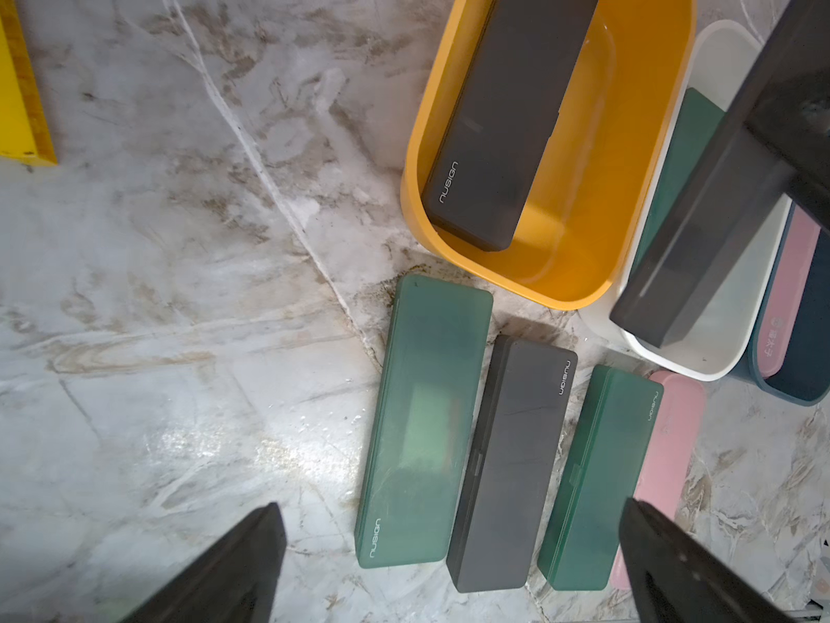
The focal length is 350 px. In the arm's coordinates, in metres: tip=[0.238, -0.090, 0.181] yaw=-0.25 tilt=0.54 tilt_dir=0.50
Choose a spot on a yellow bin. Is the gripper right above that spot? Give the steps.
Yellow bin: at (580, 221)
Where the gripper would land: (358, 372)
Error right in the picture ≈ 0.173 m
Error up in the picture ≈ 0.104 m
Picture right, in the arm's axes = (cos(yaw), sin(yaw)) = (cos(-0.25), sin(-0.25)) = (0.969, -0.247)
Picture up, in the arm's axes = (-sin(yaw), cos(yaw)) = (0.247, 0.969)
Move = error right * picture right + error up * picture up = 0.173 * (0.969, -0.247) + 0.104 * (0.247, 0.969) = (0.193, 0.058) m
New position = tip + move = (0.238, -0.090) + (0.193, 0.058) = (0.431, -0.032) m
Length of the move = sqrt(0.193^2 + 0.058^2) = 0.202 m
Lined up (within 0.02 m)? 0.202 >= 0.02, so no
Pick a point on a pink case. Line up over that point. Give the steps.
Pink case: at (681, 409)
Where the gripper would land: (358, 372)
Error right in the picture ≈ 0.314 m
Error up in the picture ≈ -0.061 m
Picture right, in the arm's axes = (cos(yaw), sin(yaw)) = (cos(-0.25), sin(-0.25)) = (0.969, -0.247)
Picture up, in the arm's axes = (-sin(yaw), cos(yaw)) = (0.247, 0.969)
Move = error right * picture right + error up * picture up = 0.314 * (0.969, -0.247) + (-0.061) * (0.247, 0.969) = (0.289, -0.137) m
New position = tip + move = (0.238, -0.090) + (0.289, -0.137) = (0.527, -0.227) m
Length of the move = sqrt(0.289^2 + (-0.137)^2) = 0.320 m
Lined up to begin with (within 0.02 m)? 0.320 >= 0.02, so no
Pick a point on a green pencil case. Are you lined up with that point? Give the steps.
Green pencil case: at (432, 370)
Where the gripper would land: (358, 372)
Error right in the picture ≈ 0.047 m
Error up in the picture ≈ 0.002 m
Picture right, in the arm's axes = (cos(yaw), sin(yaw)) = (cos(-0.25), sin(-0.25)) = (0.969, -0.247)
Picture up, in the arm's axes = (-sin(yaw), cos(yaw)) = (0.247, 0.969)
Move = error right * picture right + error up * picture up = 0.047 * (0.969, -0.247) + 0.002 * (0.247, 0.969) = (0.046, -0.010) m
New position = tip + move = (0.238, -0.090) + (0.046, -0.010) = (0.284, -0.100) m
Length of the move = sqrt(0.046^2 + (-0.010)^2) = 0.047 m
Lined up (within 0.02 m)? 0.047 >= 0.02, so no
